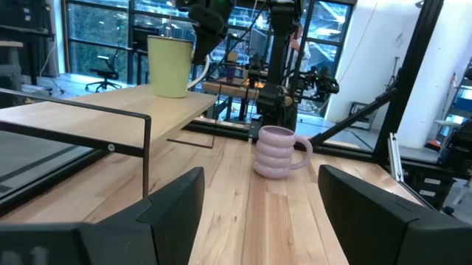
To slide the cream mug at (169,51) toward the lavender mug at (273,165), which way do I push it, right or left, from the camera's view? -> right
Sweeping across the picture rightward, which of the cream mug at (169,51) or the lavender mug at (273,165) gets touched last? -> the lavender mug
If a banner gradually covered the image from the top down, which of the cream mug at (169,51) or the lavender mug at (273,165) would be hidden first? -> the cream mug
